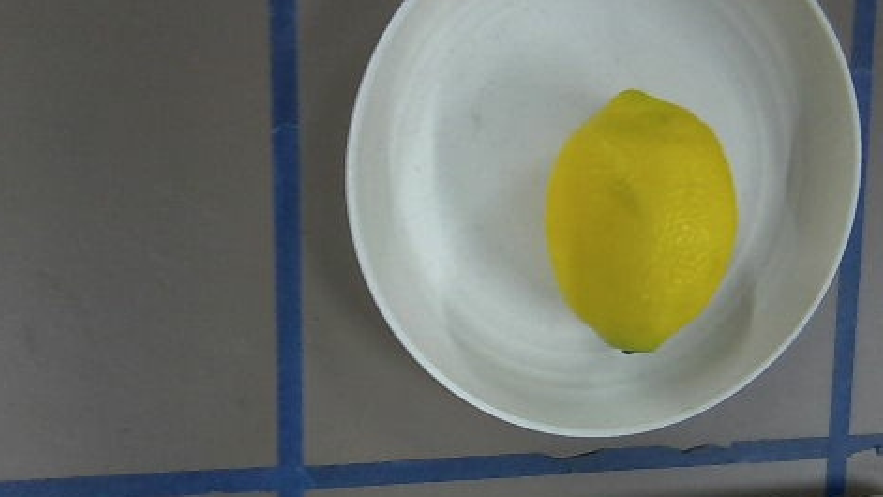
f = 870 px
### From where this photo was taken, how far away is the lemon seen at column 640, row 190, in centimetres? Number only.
28.2

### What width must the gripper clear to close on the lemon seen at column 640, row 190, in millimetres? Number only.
74

